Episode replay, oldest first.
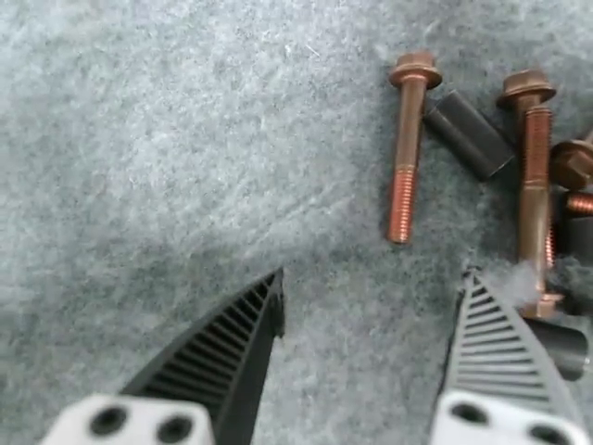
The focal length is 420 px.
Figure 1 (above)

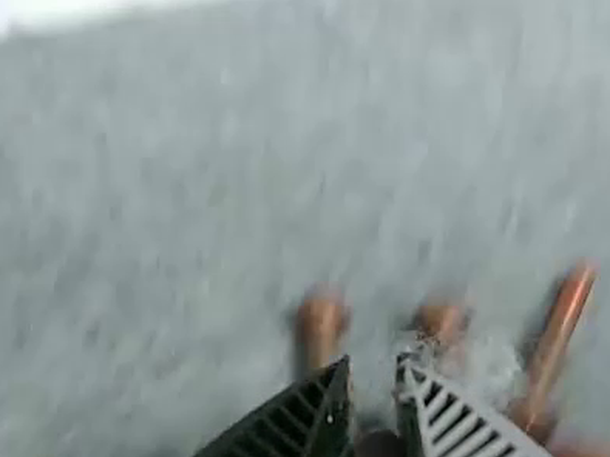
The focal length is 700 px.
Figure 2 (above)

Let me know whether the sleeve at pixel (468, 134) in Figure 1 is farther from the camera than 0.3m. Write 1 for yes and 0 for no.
0
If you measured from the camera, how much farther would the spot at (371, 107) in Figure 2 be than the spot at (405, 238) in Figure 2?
about 0.065m
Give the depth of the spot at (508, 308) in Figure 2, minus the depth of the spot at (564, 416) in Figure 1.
0.190m
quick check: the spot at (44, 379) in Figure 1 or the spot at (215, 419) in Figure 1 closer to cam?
the spot at (215, 419) in Figure 1
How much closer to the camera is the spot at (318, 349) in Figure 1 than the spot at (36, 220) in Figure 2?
0.158m
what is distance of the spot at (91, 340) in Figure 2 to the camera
about 0.267m
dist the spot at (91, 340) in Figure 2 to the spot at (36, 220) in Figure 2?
about 0.075m
